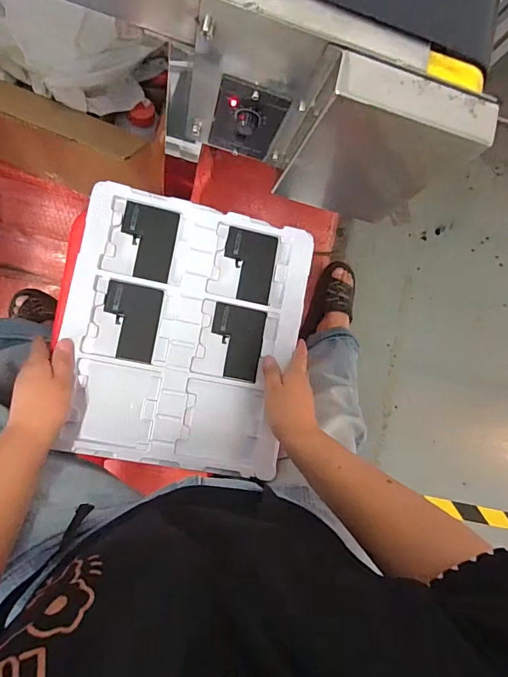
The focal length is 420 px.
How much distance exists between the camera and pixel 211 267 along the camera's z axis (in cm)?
52.6

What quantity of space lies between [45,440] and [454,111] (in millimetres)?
437

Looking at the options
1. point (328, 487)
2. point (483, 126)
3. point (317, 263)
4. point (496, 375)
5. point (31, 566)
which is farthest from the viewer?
point (496, 375)

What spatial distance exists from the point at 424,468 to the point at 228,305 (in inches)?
34.19

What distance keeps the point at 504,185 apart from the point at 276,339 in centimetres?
109.5

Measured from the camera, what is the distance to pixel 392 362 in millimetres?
1127

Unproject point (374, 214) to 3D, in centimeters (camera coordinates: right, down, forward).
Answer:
(31.8, -33.0, 113.4)

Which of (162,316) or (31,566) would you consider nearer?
(31,566)

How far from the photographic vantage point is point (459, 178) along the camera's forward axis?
1.221 m

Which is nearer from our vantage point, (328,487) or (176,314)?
(328,487)

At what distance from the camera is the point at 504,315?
1.228 m

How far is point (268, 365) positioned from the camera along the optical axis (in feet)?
1.717

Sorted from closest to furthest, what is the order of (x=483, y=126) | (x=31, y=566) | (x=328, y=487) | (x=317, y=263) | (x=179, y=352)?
1. (x=483, y=126)
2. (x=31, y=566)
3. (x=328, y=487)
4. (x=179, y=352)
5. (x=317, y=263)

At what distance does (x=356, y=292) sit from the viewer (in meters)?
1.097

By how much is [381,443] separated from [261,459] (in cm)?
69.2

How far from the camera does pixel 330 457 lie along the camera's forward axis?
0.423 meters

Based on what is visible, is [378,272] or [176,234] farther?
[378,272]

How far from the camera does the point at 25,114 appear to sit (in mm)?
638

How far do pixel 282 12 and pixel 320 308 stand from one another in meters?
0.805

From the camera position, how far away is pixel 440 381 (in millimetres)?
1155

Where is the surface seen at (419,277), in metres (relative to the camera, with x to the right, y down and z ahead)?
(0.447, -0.164, 1.163)

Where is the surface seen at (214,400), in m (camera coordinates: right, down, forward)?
(-0.049, 0.077, 0.521)

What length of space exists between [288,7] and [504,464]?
4.065 ft
